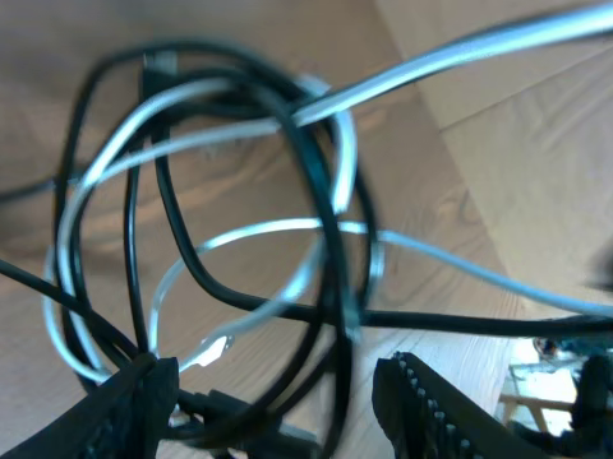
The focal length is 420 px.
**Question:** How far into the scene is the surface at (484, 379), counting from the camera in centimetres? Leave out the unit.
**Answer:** 62.8

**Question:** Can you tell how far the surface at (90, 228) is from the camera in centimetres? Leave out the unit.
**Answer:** 27.2

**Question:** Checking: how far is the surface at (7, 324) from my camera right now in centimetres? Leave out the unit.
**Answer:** 22.3

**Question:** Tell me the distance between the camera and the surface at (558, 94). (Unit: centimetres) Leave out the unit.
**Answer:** 67.2

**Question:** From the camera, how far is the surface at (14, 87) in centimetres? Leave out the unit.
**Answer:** 26.2

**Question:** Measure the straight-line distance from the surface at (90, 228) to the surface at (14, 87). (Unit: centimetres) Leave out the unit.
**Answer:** 10.7

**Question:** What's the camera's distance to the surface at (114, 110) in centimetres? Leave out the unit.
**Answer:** 31.2

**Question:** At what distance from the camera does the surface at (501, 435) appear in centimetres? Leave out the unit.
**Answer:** 6.2

